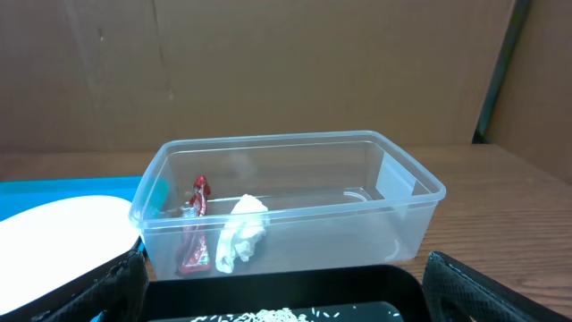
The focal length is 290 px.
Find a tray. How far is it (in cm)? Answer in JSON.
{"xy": [296, 279], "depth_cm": 27.1}
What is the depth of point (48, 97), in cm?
55.7
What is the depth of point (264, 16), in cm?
53.0
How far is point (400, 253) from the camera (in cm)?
34.0
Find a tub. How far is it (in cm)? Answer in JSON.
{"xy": [393, 179], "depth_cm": 39.8}
